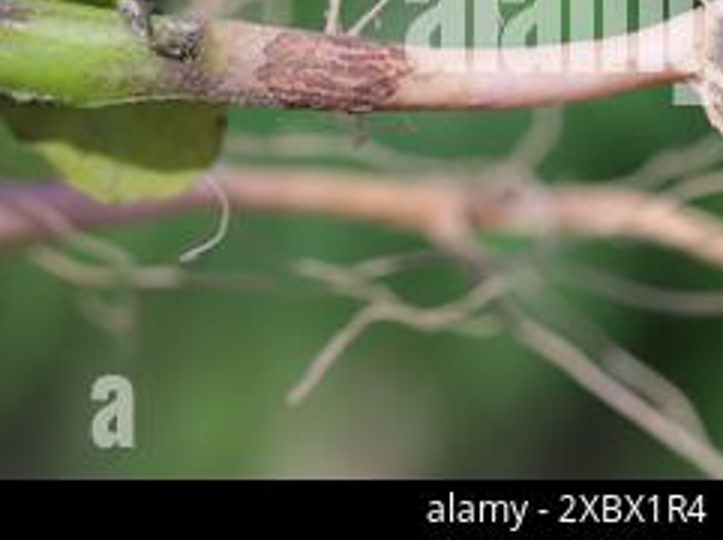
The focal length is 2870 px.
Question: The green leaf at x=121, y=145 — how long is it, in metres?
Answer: 0.018 m

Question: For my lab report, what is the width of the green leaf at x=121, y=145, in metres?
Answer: 0.008 m

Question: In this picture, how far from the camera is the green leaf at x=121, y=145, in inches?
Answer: 9.9 in

